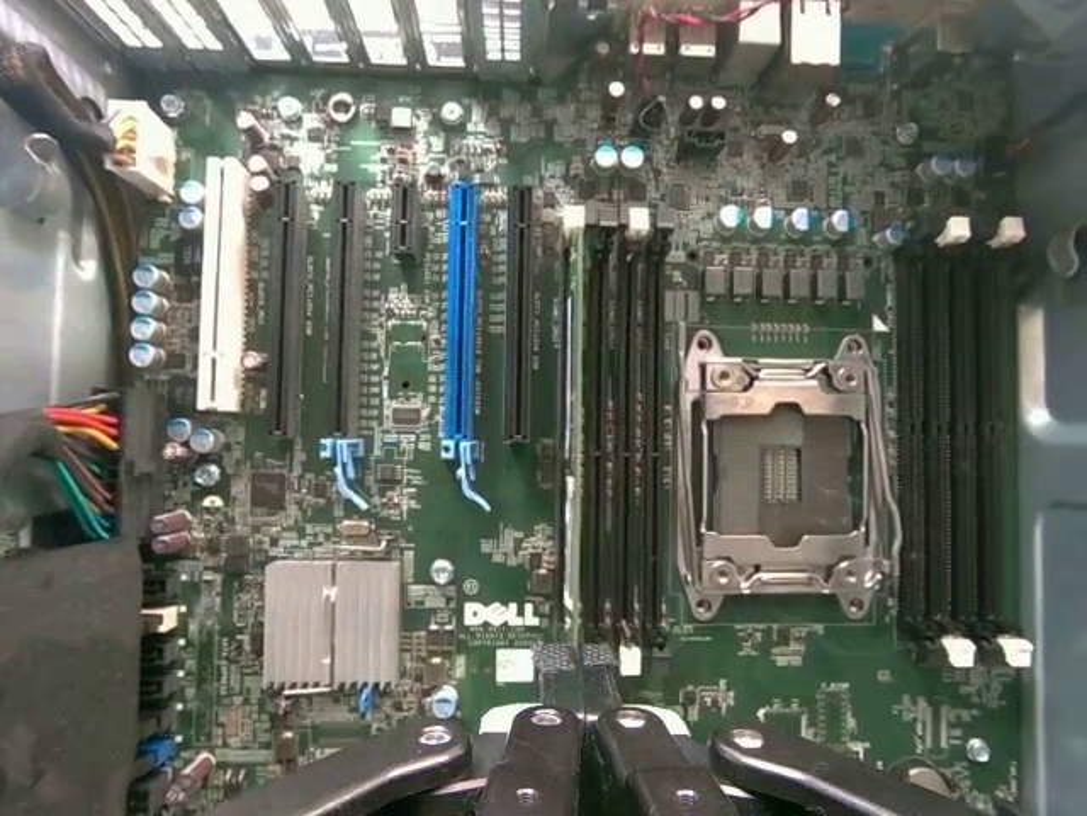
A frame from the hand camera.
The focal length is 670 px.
1. If the empty CPU socket's image x-coordinate (increasing rightward) were mistakenly reported using the ram's, would the value be too small or too large?
too small
2. To crop this photo so the heatsink is cut out but the empty CPU socket stays in, which side should be trimmed: left or right?
left
3. Which side of the heatsink do I nudge, left or right, so it ends up farther from the middle of the image?
right
4. In top-left-origin pixel coordinates, would checking whether the y of the empty CPU socket is below the y of the heatsink numerically return true?
yes
